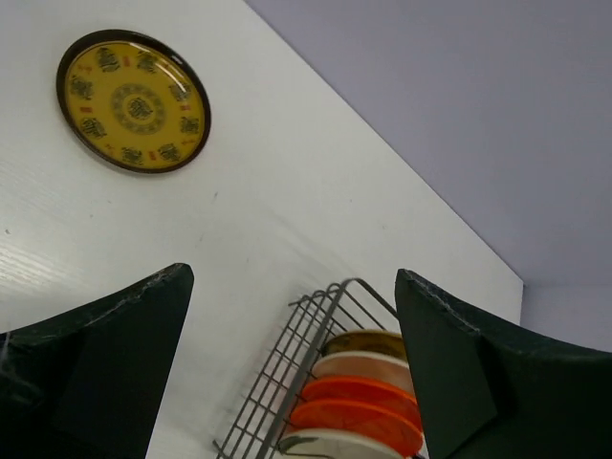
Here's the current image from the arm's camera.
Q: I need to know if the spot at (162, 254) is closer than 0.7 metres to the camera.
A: yes
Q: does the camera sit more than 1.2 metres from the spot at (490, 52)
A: no
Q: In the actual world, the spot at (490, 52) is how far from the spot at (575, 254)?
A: 0.539 metres
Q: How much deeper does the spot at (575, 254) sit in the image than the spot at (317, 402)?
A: 0.390 metres
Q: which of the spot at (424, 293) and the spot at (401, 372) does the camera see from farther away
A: the spot at (401, 372)
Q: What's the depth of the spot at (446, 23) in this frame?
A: 0.461 metres
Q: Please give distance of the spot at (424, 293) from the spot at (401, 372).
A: 0.332 metres
